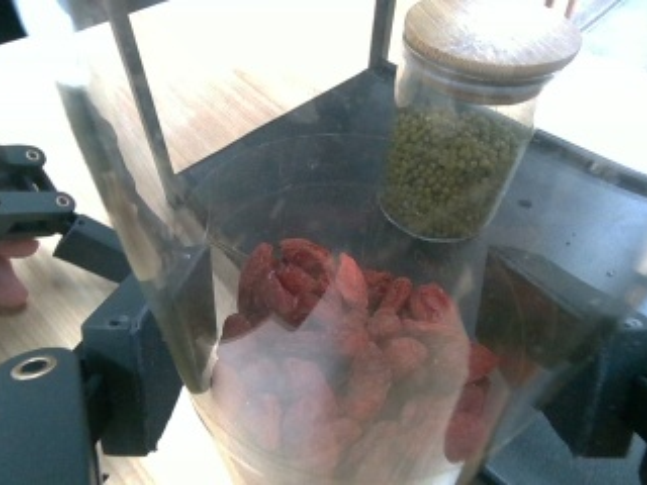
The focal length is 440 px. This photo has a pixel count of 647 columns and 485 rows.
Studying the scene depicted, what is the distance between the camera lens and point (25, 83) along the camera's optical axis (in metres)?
0.318

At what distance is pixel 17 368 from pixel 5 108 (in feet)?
1.033

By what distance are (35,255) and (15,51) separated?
0.807ft

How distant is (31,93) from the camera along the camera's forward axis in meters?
0.310

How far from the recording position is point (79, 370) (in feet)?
0.205

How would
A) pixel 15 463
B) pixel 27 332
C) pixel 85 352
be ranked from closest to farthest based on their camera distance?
pixel 15 463
pixel 85 352
pixel 27 332

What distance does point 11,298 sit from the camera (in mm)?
181

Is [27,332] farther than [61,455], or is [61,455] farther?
[27,332]

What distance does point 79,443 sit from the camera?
5.0 centimetres

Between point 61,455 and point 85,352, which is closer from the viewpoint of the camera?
point 61,455

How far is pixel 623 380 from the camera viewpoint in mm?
72

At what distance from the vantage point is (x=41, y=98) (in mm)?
307

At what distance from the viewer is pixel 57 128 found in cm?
28.2

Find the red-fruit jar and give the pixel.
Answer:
(336, 334)

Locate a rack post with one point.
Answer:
(138,91)

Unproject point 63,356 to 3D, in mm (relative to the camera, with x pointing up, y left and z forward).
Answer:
(-17, 39, 64)

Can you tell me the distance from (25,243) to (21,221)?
18 mm

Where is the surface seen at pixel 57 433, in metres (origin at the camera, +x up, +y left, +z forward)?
(-0.023, 0.032, 0.051)

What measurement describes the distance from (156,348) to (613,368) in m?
0.075
